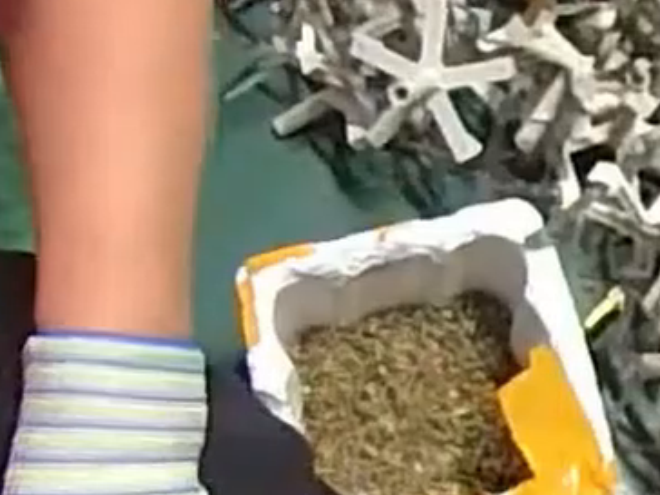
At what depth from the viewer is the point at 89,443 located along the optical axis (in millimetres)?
365

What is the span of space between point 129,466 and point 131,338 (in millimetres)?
37

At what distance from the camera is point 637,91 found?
86.0 centimetres

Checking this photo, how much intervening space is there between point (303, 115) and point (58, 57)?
1.925 feet

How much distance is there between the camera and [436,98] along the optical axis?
2.879 feet

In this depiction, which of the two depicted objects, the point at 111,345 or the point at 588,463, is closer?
the point at 111,345

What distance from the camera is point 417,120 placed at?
0.905 metres

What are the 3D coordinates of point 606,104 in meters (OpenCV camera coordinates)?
(0.189, -0.098, 0.890)

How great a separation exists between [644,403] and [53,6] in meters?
0.579

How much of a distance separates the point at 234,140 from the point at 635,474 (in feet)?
1.249

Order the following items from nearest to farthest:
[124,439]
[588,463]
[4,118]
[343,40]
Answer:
[124,439]
[588,463]
[4,118]
[343,40]

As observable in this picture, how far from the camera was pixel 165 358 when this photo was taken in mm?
381

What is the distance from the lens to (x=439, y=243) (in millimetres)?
797

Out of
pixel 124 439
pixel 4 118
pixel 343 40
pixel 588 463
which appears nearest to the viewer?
pixel 124 439

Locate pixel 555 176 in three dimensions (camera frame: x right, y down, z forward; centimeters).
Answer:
(15.7, -4.9, 90.9)

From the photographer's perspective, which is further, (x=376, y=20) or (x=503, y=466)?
(x=376, y=20)

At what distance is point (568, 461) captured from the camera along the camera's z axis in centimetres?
72.3

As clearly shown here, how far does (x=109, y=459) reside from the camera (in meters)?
0.363

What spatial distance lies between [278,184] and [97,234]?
605 millimetres

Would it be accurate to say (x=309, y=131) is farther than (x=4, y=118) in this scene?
Yes

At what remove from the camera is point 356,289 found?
84.5 cm

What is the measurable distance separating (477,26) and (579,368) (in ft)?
0.911

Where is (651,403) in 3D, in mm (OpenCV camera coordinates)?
(214, 104, 864)
